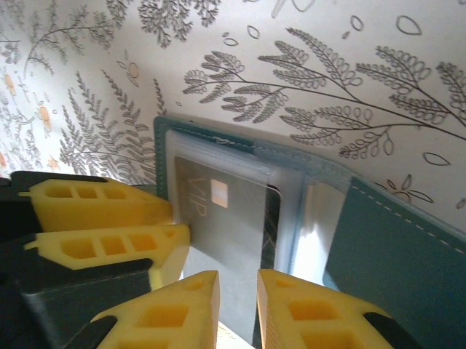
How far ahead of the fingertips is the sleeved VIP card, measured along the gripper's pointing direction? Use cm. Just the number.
3.2

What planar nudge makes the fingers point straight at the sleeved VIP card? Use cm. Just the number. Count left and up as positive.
[0.3, 0.7]

